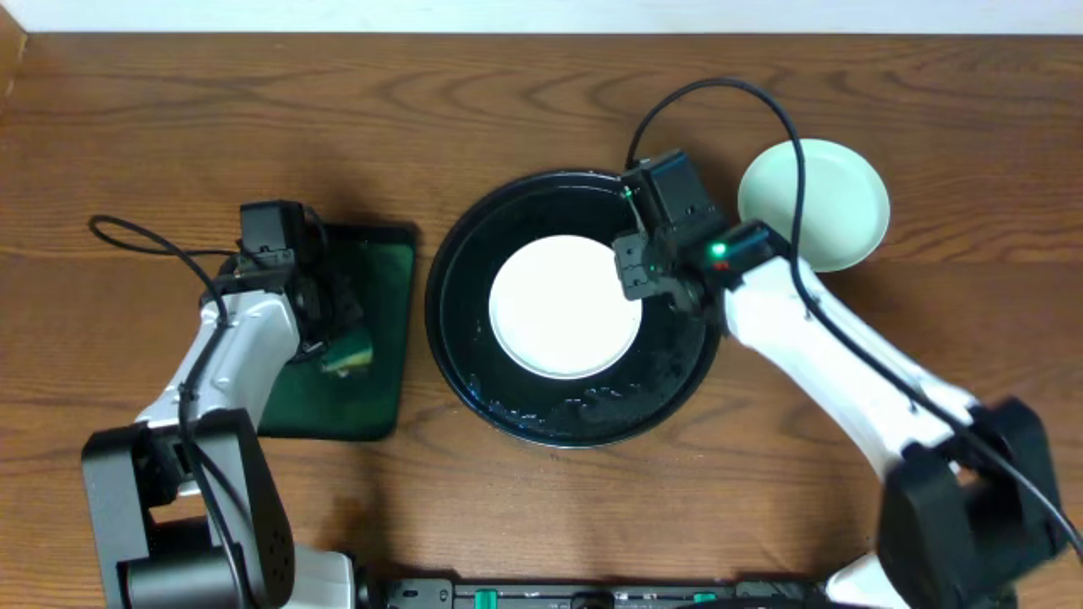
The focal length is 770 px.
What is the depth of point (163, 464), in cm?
47.0
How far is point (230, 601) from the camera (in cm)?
44.4
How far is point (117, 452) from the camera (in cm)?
43.9
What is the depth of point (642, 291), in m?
0.769
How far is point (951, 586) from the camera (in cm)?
44.1
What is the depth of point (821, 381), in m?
0.511
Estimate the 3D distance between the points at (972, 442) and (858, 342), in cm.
8.7
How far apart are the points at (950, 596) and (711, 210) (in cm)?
33.1
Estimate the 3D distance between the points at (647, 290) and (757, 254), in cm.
19.9
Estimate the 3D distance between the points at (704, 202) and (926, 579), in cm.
32.3
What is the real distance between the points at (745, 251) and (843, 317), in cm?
9.5
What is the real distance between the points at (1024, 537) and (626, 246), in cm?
41.6
